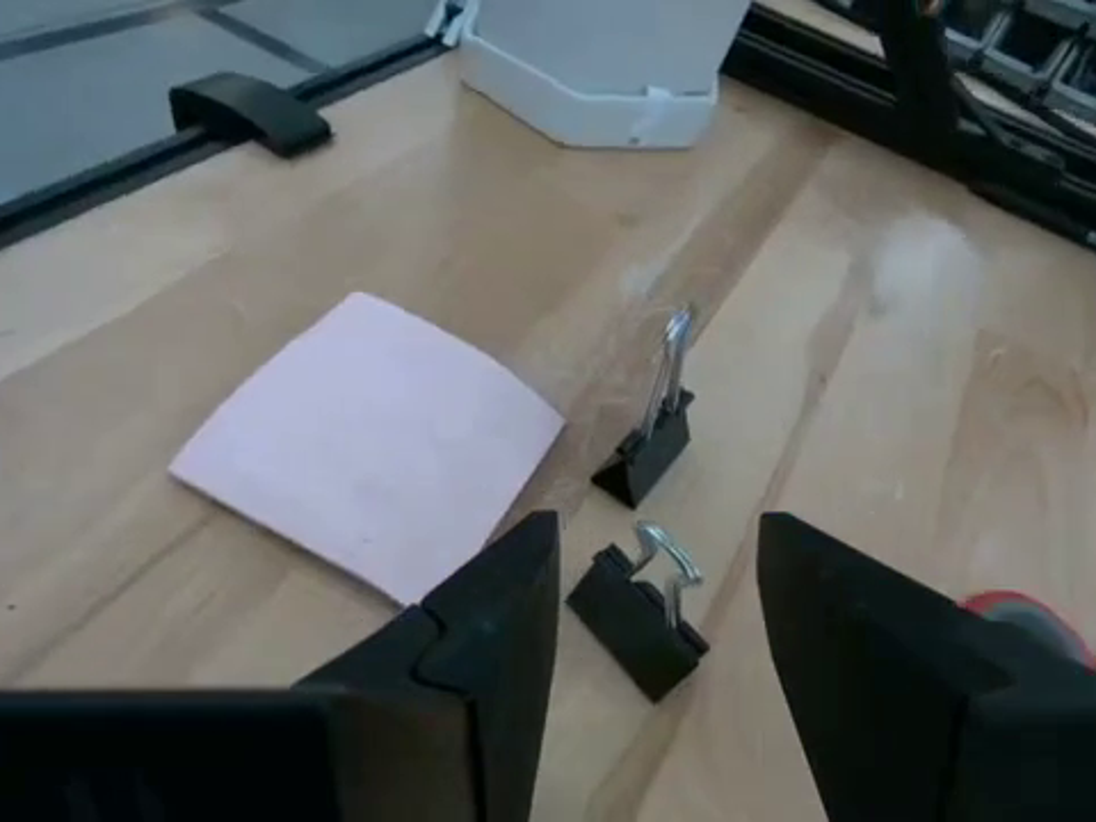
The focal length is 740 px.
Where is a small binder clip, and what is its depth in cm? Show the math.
Pixel: (631, 615)
Opposite edges: (603, 551), (697, 660)
Size in the image = √((697 - 603)² + (660 - 551)²) = 144 px
Real size ≈ 3.1 cm
Depth = focal length × real size / size in the image = 740 × 3.1 / 144 = 15.9 cm
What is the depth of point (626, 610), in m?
0.17
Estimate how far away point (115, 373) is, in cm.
19.4
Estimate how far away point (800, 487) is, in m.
0.22
